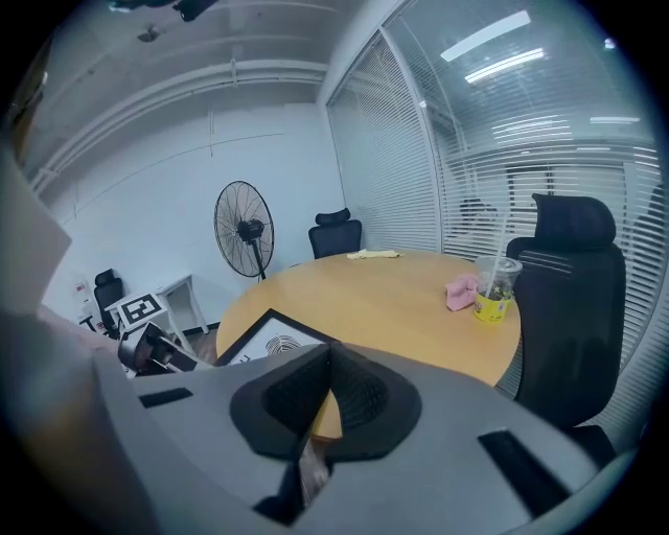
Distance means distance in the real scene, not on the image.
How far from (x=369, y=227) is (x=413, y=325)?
121.3cm

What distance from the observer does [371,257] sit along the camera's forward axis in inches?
34.43

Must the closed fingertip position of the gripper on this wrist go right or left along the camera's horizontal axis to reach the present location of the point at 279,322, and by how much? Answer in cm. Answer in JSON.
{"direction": "left", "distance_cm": 9.4}

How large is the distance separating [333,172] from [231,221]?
4.087ft

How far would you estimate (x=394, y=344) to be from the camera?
0.876 ft

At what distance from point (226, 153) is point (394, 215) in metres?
1.894

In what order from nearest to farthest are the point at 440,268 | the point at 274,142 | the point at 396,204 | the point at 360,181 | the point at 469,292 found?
the point at 469,292 < the point at 440,268 < the point at 396,204 < the point at 360,181 < the point at 274,142

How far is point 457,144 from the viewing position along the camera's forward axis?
54.7cm

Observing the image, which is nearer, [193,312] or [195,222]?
[195,222]

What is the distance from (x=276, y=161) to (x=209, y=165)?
2.529 feet

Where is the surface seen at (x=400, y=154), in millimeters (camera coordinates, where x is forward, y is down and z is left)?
(857, -711, -430)

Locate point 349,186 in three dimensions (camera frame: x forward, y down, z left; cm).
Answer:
(152.8, -79.9, -15.9)

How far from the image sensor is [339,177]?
174.2 centimetres

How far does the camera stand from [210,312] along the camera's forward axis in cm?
160.5

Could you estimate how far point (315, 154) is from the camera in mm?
1641

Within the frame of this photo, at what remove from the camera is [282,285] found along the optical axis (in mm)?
668

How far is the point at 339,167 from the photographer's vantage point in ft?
5.302

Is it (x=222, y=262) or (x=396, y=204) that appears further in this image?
(x=222, y=262)

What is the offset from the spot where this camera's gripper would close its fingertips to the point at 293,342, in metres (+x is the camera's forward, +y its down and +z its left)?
(0.141, 0.080, 0.062)

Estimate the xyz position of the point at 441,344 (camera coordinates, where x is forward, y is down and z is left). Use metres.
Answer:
(0.237, 0.146, -0.195)

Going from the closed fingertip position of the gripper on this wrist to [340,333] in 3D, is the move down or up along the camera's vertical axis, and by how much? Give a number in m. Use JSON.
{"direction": "down", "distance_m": 0.098}

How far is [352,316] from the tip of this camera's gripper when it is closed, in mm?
289

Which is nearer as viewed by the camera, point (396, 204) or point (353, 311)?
point (353, 311)

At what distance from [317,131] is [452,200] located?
1.788m

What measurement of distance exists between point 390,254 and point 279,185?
4.782 ft

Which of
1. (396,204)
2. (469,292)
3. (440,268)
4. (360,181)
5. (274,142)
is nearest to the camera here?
(469,292)

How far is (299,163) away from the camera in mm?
1620
